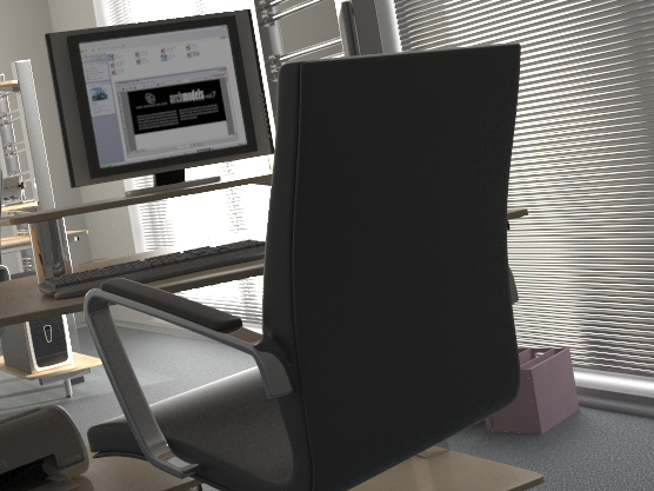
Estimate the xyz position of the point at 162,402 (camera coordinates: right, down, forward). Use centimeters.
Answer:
(-28, 27, 182)

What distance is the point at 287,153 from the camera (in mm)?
1311

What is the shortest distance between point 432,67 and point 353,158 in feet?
0.63

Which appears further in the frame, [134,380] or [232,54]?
[232,54]

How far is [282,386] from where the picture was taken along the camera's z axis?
1.36 meters

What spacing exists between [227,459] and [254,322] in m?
3.77

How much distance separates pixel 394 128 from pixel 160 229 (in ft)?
15.7

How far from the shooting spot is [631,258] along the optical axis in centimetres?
316

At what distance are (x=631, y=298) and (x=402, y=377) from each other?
1866 millimetres

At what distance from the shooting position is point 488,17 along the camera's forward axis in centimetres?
345

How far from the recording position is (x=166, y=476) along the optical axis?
90.8 inches

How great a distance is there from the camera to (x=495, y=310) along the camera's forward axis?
1.68 metres

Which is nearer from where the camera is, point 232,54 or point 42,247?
point 42,247

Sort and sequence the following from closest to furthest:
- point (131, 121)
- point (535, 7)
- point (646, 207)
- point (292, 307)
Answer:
point (292, 307)
point (131, 121)
point (646, 207)
point (535, 7)

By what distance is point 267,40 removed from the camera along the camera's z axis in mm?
2911

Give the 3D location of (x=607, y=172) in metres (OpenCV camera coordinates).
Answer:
(0.84, -0.22, 3.16)

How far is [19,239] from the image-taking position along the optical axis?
4789 millimetres

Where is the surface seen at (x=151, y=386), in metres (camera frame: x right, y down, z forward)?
(-0.78, 0.62, 4.66)

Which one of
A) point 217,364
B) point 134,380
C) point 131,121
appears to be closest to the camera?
point 134,380

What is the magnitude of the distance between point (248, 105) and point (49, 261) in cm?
65

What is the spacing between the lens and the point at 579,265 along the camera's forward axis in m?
3.34

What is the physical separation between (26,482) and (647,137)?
1.92 meters

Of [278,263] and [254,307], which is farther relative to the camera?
[254,307]
